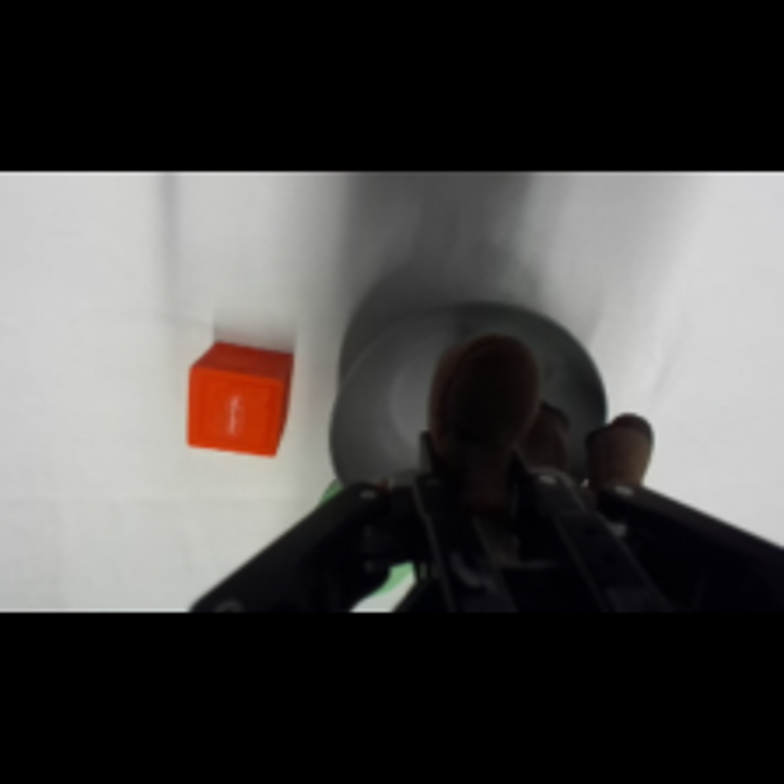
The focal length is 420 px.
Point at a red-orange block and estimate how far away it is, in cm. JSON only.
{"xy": [239, 397], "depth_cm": 25.7}
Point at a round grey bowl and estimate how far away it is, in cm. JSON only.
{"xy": [376, 376], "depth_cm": 29.5}
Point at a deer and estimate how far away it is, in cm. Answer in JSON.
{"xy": [488, 393], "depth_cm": 13.6}
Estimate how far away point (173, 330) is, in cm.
28.8
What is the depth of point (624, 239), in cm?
28.6
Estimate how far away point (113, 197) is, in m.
0.257
